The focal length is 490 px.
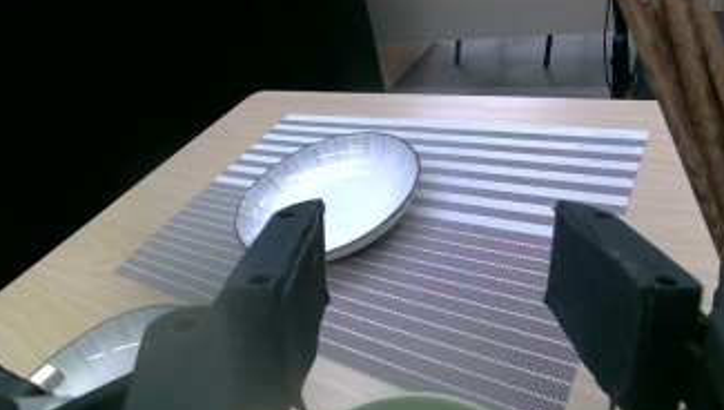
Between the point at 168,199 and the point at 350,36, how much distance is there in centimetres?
112.5

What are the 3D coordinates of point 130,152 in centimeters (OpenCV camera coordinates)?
(-61.9, -14.1, 134.2)

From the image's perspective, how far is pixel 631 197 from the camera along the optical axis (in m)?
0.36

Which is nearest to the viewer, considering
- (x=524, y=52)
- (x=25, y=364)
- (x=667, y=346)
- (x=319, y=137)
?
(x=667, y=346)

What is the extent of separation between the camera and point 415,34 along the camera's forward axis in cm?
186.0

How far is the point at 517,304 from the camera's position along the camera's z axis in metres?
0.33

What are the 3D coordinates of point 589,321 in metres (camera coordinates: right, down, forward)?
(0.041, 0.021, 0.084)

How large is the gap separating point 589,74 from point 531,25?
34.2 cm

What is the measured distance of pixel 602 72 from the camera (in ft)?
5.67

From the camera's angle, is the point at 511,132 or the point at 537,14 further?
the point at 537,14

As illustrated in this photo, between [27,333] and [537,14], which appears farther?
[537,14]

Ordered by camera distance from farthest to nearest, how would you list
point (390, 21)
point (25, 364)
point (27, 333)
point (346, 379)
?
point (390, 21), point (27, 333), point (25, 364), point (346, 379)

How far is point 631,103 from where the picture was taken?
45.6cm

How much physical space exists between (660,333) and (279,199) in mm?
454

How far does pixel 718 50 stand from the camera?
15.8cm

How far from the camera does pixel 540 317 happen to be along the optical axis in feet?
1.03

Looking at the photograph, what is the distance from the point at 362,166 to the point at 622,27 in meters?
0.62

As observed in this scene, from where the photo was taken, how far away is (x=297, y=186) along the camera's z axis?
1.686ft

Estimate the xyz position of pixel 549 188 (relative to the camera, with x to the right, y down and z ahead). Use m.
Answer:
(0.160, -0.014, 0.403)

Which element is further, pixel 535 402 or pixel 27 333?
pixel 27 333

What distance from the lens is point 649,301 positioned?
68 millimetres

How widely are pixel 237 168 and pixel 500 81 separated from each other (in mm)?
1568

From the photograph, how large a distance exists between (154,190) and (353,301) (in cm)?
37.1
